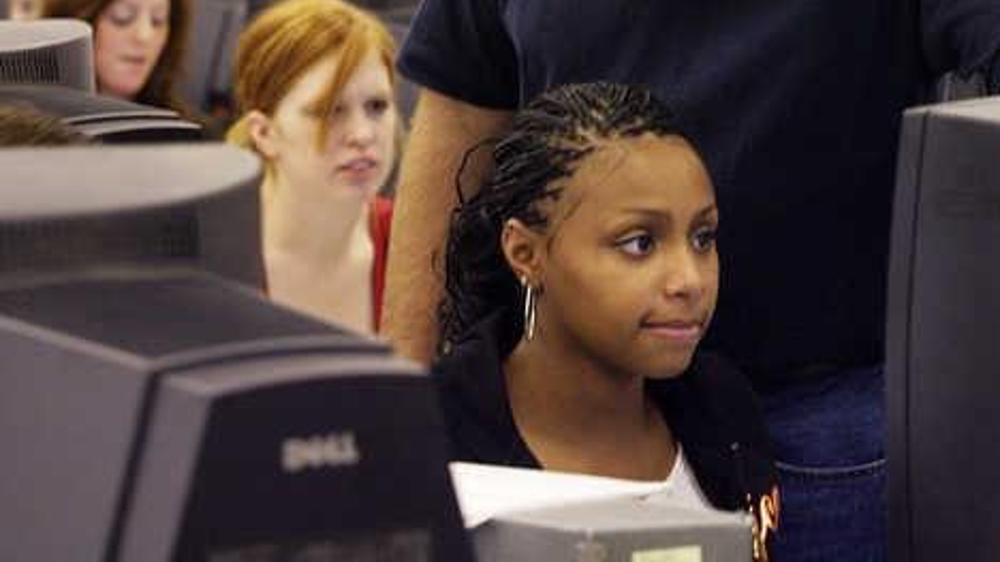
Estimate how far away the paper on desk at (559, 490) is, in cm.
221.9
